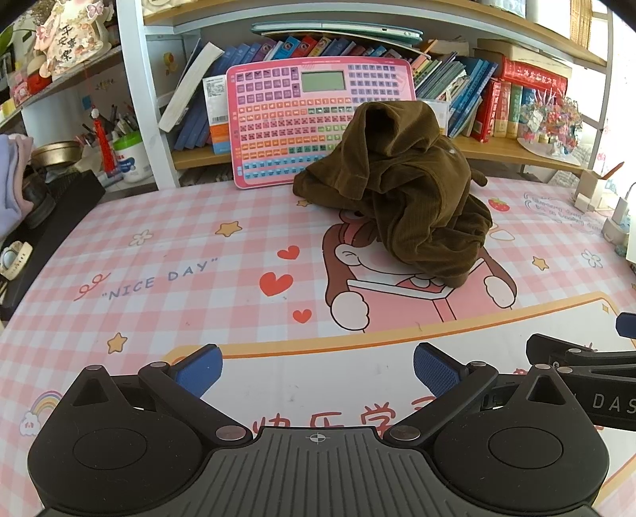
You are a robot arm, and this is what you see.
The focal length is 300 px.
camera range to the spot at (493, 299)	10.2 in
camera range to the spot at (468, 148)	18.8 in
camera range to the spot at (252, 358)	9.0 in
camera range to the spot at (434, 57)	16.9 in
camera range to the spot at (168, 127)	15.4 in
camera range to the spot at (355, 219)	14.5 in
